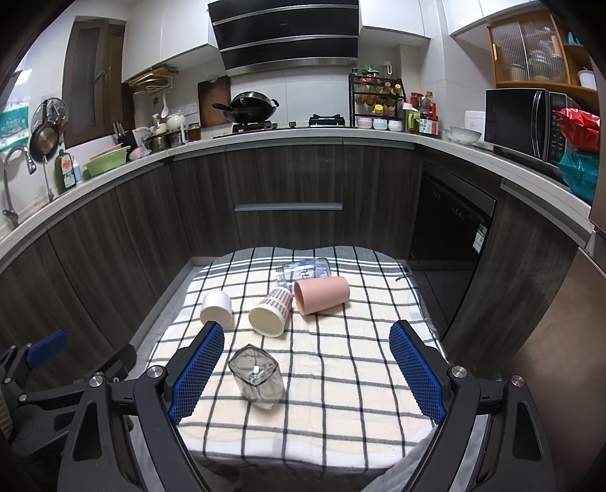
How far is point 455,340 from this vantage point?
27.05 inches

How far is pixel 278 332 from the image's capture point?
1.425 ft

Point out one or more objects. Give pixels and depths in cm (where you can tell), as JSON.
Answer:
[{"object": "clear square glass", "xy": [258, 377]}, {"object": "checked cloth", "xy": [341, 379], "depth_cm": 36.2}, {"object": "patterned paper cup", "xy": [271, 312], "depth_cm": 41.7}, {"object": "white cup", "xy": [217, 309], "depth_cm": 43.0}, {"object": "grey countertop", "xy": [303, 133], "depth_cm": 98.7}, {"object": "pink cup", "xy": [322, 294], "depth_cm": 47.2}]

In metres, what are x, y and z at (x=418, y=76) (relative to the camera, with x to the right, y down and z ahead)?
(0.740, -1.224, 1.058)

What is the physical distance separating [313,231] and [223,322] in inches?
36.19

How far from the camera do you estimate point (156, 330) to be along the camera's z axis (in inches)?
40.89

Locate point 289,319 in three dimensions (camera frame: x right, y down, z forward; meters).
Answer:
(-0.038, 0.126, 0.485)

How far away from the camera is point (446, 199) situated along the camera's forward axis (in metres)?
0.78

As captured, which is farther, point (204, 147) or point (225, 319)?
point (204, 147)

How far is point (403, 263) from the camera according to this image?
1.32 m

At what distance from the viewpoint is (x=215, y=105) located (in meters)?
0.93

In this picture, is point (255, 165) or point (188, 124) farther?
point (188, 124)

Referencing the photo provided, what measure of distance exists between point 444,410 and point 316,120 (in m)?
1.36

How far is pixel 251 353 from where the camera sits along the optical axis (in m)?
0.31

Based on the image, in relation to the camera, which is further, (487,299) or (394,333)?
(487,299)

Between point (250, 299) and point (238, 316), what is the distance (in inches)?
2.35

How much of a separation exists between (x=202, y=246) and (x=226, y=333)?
1.13 m

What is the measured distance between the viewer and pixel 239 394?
0.34 metres
